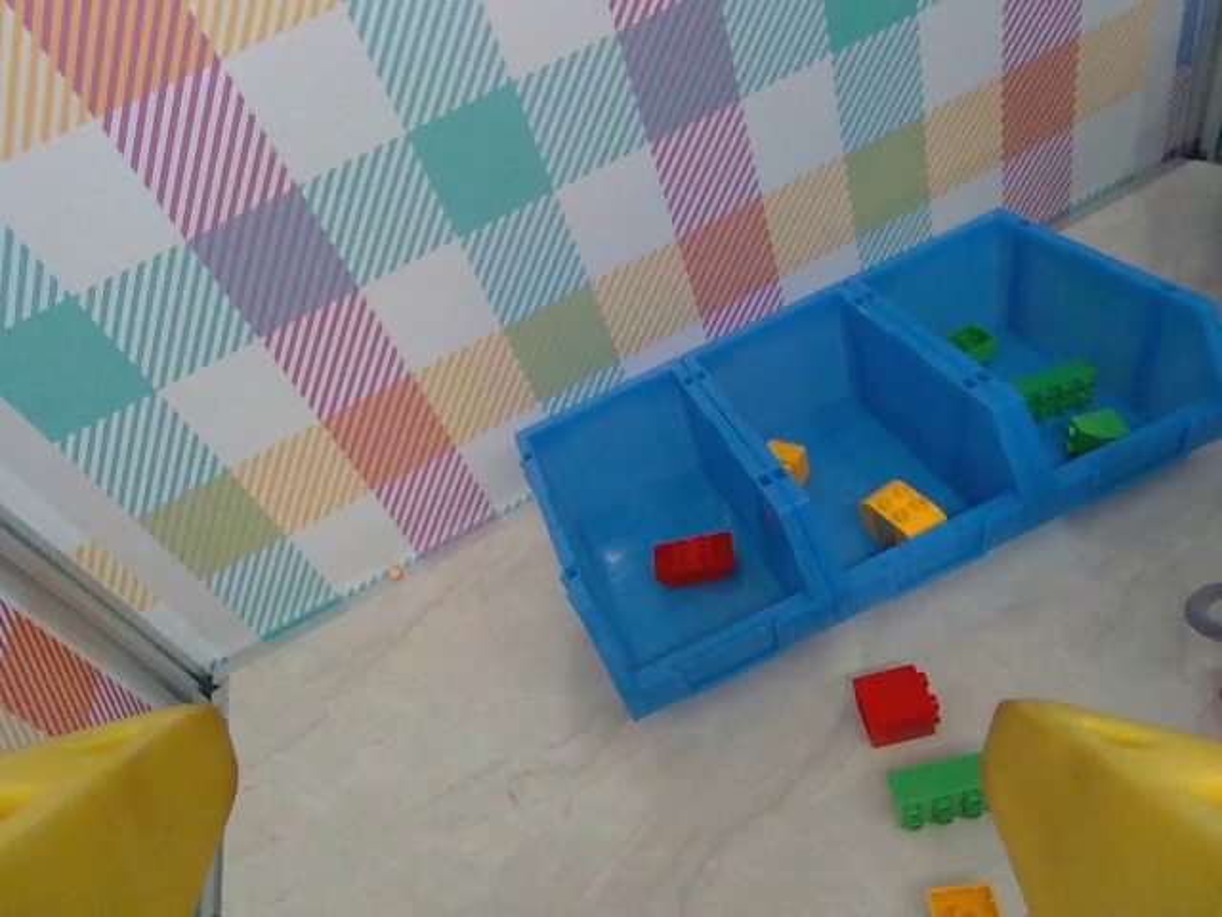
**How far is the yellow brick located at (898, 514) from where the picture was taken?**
About 0.532 m.

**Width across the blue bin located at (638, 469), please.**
About 0.154 m.

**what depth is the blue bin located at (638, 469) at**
About 0.665 m.

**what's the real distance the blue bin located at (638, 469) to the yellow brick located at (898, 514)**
About 0.225 m.

